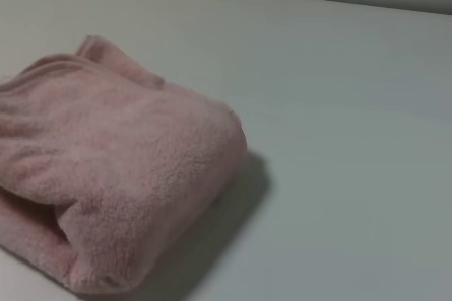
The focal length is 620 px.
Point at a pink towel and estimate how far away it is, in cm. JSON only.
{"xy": [100, 197], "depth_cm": 37.3}
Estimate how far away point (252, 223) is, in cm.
46.2
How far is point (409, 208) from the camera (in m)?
0.482
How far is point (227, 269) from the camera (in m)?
0.434
